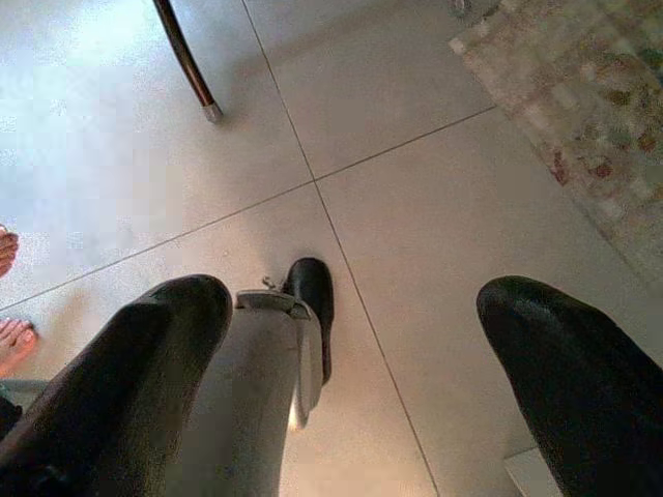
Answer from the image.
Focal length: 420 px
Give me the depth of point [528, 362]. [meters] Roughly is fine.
0.08 meters
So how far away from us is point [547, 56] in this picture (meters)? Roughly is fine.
0.63 meters
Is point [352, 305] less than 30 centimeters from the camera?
no
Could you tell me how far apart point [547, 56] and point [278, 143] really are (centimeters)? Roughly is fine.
43 centimeters
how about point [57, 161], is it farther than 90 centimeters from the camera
no
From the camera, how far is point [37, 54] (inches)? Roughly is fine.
27 inches
